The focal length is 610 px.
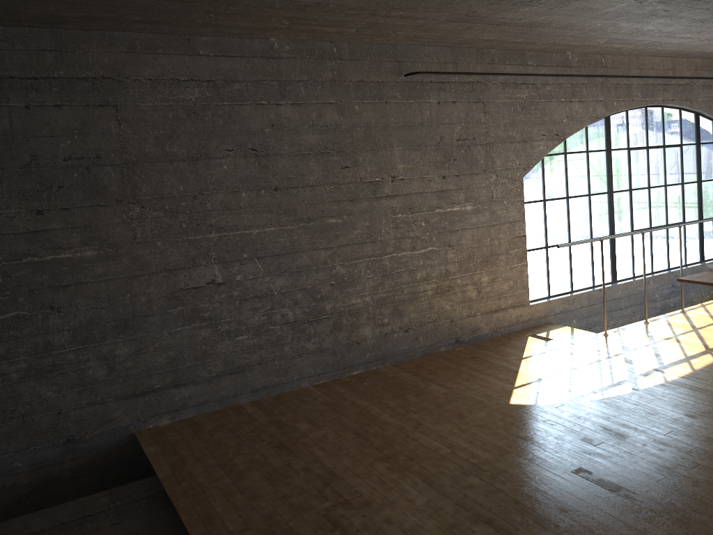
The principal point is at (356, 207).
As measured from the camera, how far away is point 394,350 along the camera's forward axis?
16.0 feet

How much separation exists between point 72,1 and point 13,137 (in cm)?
94

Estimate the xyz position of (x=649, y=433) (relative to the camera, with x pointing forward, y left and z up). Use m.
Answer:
(3.39, -1.61, -1.24)

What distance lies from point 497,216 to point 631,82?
2245 mm

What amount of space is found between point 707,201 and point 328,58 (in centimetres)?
3394

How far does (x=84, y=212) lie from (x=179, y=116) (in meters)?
0.85

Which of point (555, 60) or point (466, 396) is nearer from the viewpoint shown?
point (466, 396)

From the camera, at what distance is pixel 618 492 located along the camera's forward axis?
282 cm

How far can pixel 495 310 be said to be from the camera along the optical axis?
5415mm

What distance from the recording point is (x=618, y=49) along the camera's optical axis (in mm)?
5850

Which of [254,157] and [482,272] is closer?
[254,157]

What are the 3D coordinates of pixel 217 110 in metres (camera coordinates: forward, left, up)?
(4.13, 0.93, 0.65)

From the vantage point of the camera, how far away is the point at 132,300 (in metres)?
3.89

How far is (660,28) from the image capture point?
4.93 metres

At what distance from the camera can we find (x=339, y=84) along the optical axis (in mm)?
4595

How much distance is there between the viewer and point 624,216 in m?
32.3

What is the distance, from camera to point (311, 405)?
163 inches

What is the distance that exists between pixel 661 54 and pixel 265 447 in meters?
5.49

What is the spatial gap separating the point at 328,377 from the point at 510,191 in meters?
2.30

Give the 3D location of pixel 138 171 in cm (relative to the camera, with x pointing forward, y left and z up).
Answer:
(389, 138, 23)

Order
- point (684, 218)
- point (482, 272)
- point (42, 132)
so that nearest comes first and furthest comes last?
point (42, 132), point (482, 272), point (684, 218)

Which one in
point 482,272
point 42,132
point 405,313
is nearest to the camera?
point 42,132
